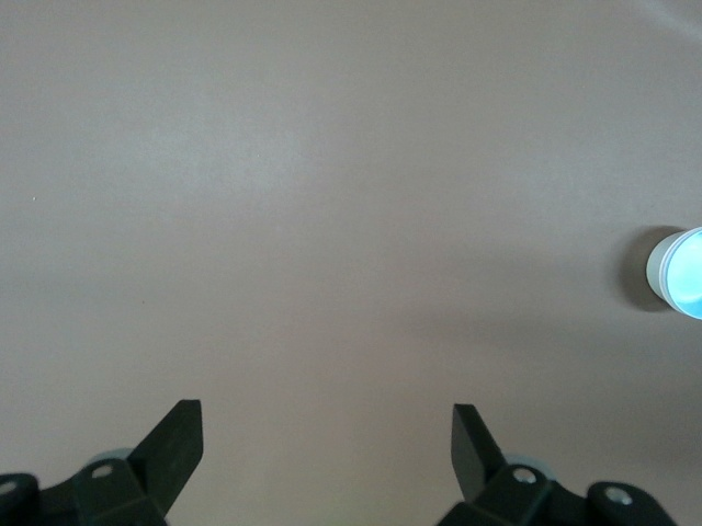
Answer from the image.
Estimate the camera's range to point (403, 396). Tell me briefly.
It's about 62.0 cm away.

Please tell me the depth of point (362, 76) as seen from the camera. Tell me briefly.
Maybe 56.0 cm.

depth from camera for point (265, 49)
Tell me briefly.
That's 55.9 cm.

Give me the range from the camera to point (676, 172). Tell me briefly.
Its depth is about 56.5 cm.

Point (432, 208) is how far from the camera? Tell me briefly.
Somewhere near 58.1 cm.

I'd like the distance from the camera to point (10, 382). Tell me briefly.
Somewhere near 63.5 cm.

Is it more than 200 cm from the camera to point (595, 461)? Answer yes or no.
No

